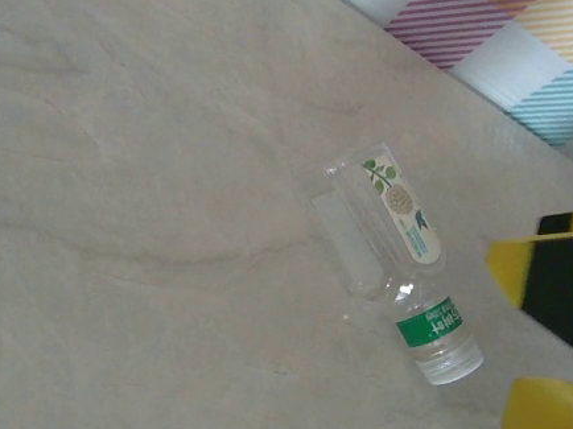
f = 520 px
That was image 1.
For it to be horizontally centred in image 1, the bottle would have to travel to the left.
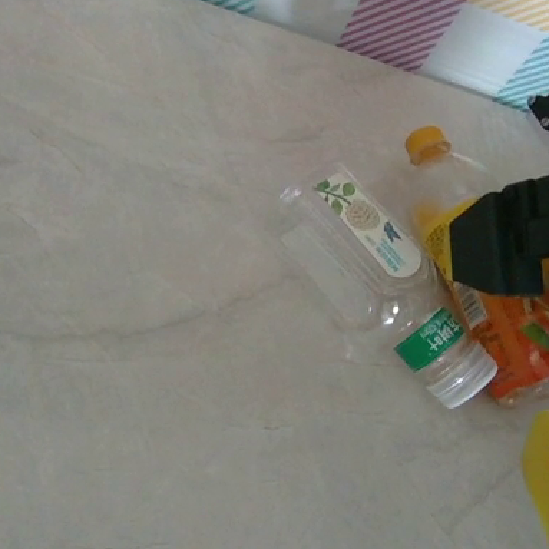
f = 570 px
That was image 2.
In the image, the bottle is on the right.
